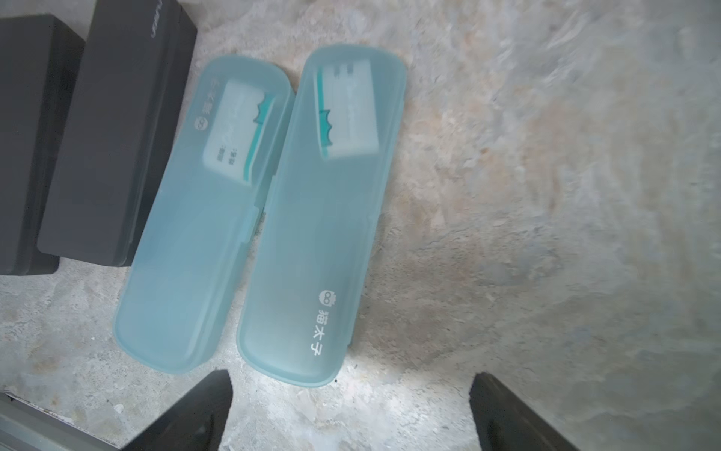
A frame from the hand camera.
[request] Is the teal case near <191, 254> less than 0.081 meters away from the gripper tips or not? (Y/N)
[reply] N
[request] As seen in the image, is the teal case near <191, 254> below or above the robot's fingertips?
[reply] above
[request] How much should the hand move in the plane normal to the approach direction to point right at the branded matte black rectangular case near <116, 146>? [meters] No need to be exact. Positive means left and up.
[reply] 0.19, 0.06
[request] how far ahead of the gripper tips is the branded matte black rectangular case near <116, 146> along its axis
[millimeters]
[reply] 141
